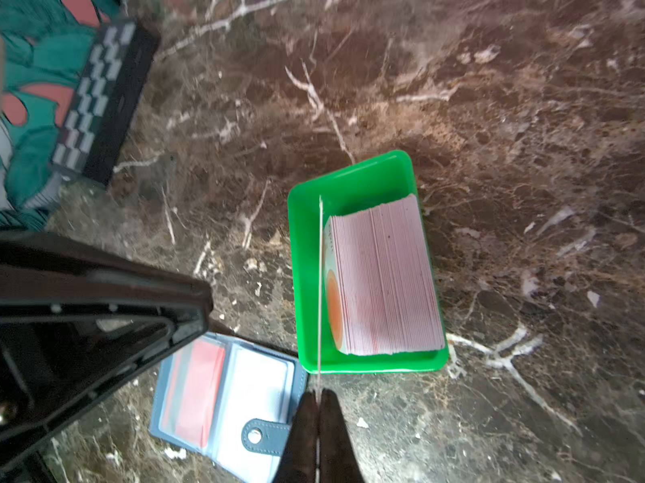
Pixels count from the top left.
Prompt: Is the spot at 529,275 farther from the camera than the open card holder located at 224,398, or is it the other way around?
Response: open card holder located at 224,398

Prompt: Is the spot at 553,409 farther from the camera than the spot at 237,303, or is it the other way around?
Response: spot at 237,303

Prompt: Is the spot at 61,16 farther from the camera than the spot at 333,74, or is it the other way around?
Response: spot at 61,16

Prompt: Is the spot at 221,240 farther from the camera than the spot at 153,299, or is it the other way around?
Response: spot at 221,240

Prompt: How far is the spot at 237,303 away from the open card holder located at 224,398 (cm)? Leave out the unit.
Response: 8.0

